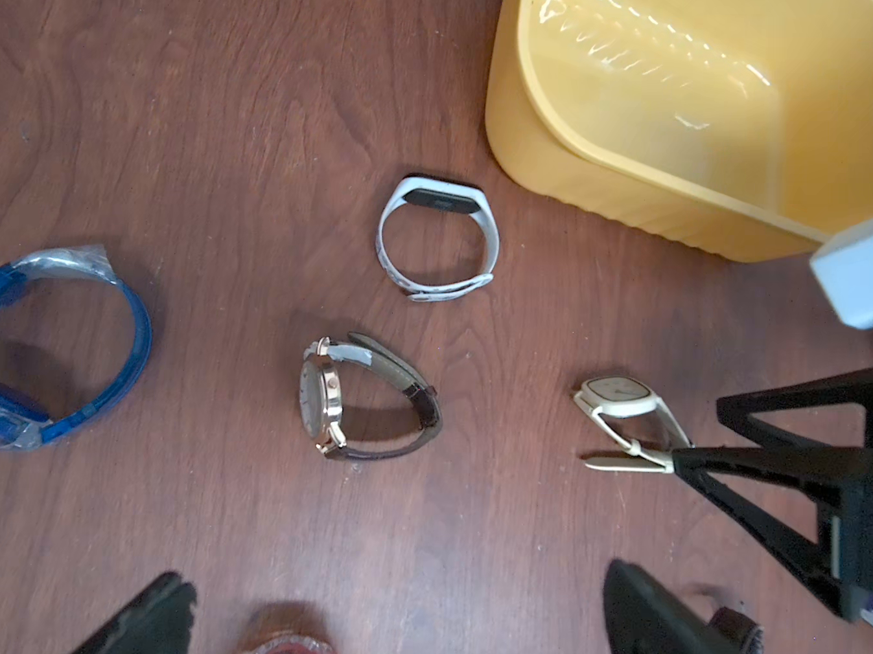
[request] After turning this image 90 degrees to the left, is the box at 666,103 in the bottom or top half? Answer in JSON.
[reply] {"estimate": "top"}
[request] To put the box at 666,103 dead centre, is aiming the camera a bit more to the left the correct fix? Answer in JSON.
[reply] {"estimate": "no"}
